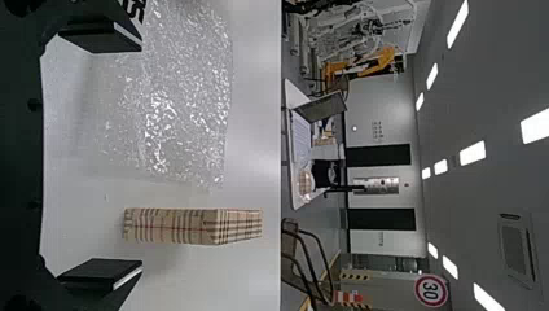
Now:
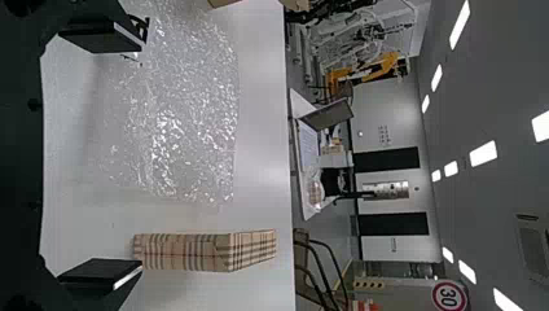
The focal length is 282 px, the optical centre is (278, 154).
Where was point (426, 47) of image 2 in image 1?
[423, 44]
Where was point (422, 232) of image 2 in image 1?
[410, 228]
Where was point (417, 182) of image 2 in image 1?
[407, 178]
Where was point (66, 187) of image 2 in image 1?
[61, 158]
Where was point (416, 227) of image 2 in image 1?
[404, 222]
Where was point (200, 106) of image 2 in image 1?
[193, 89]
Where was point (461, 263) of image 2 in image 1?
[445, 259]
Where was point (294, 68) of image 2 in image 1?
[291, 58]
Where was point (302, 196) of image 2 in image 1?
[292, 186]
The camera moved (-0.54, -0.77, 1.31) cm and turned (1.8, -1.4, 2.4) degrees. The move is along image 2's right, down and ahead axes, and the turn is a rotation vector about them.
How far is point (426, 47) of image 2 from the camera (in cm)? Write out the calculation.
Same point in image 1: (423, 44)
Lens distortion: small
With the camera's turn undone = (423, 44) rotated by (-1.8, 1.4, -2.4) degrees = (425, 47)
Parallax in x = 425 - 426 = -1 px, too small to triangulate
Depth by eye ~ 783.7 cm
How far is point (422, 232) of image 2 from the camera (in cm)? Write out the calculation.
Same point in image 1: (410, 228)
Lens distortion: small
With the camera's turn undone = (410, 228) rotated by (-1.8, 1.4, -2.4) degrees = (423, 233)
Parallax in x = 423 - 422 = 1 px, too small to triangulate
Depth by eye ~ 953.4 cm
